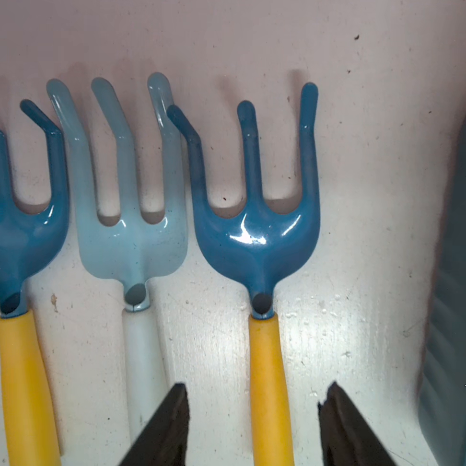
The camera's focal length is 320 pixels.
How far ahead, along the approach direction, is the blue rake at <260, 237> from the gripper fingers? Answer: approx. 0.093m
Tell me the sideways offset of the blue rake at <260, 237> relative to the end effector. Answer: right by 0.004m
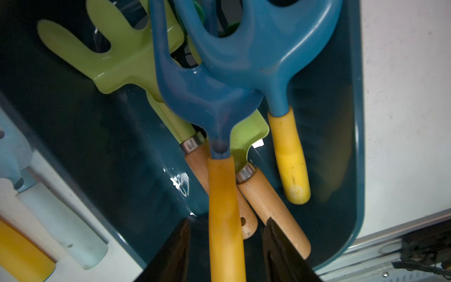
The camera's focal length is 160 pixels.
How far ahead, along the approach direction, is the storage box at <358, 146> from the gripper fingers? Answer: approx. 0.019m
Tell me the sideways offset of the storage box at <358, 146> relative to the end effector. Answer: right by 0.079m
